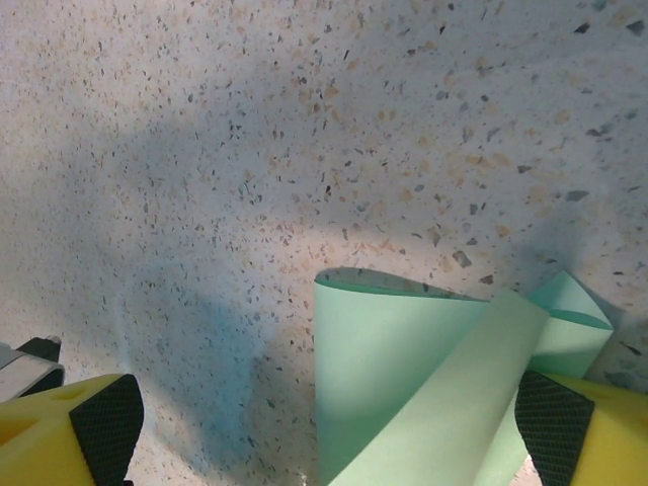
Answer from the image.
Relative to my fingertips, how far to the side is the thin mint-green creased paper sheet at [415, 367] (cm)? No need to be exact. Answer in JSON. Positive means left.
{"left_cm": -2}
